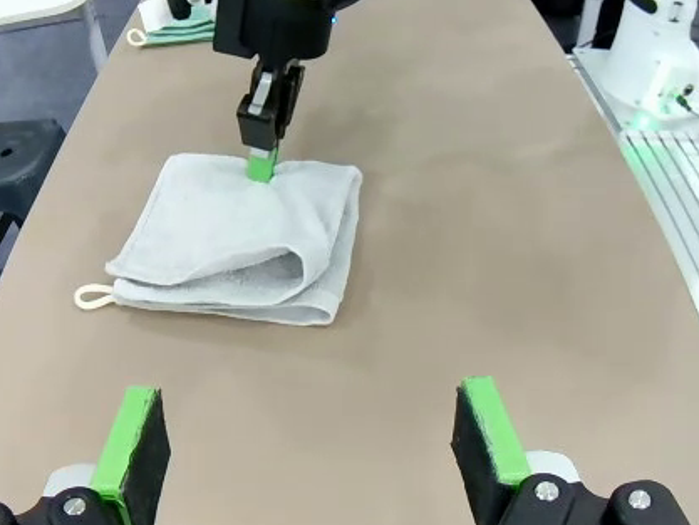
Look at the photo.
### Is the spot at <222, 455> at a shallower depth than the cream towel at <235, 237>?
Yes.

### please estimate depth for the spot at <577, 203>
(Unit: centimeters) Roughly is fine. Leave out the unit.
54

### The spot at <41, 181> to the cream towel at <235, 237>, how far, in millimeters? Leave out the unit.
1053

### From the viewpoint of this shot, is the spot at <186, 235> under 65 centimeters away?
Yes.

